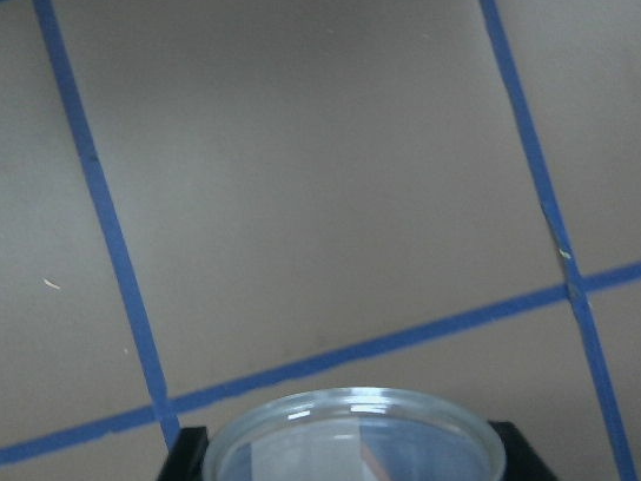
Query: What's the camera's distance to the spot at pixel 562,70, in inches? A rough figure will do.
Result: 13
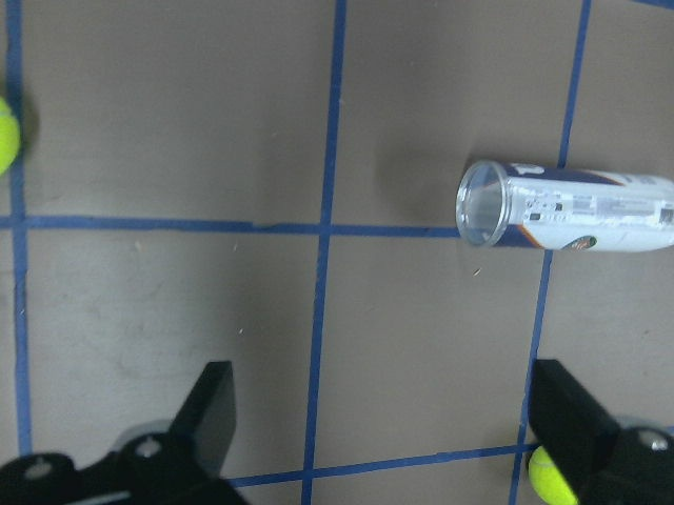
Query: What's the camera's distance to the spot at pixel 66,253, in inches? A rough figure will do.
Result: 15
